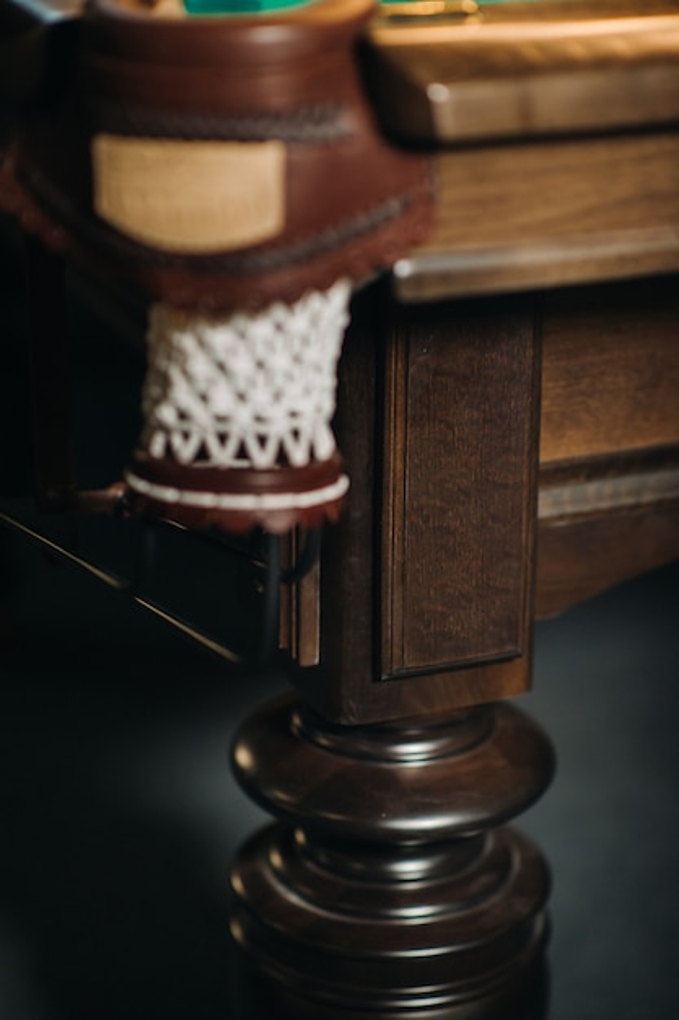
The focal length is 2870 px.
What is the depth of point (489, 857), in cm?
170.8
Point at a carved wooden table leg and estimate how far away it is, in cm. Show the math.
Pixel: (409, 693)
Edge pixels: (380, 1015), (453, 307)
Apparent size = sqrt((453 - 380)^2 + (1015 - 307)^2) = 712 px
Real size ≈ 39.9 cm
Depth = focal length * real size / apparent size = 2870 * 39.9 / 712 = 160.8 cm
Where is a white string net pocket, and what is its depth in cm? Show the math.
Pixel: (243, 411)
Edge pixels: (197, 512), (341, 281)
Apparent size = sqrt((341 - 197)^2 + (512 - 281)^2) = 272 px
Real size ≈ 12.7 cm
Depth = focal length * real size / apparent size = 2870 * 12.7 / 272 = 134.0 cm
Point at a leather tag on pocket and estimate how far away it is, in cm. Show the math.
Pixel: (191, 191)
Edge pixels: (93, 183), (284, 201)
Apparent size = sqrt((284 - 93)^2 + (201 - 183)^2) = 192 px
Real size ≈ 8.4 cm
Depth = focal length * real size / apparent size = 2870 * 8.4 / 192 = 125.6 cm
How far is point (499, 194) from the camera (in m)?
1.317
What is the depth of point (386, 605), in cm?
151.7
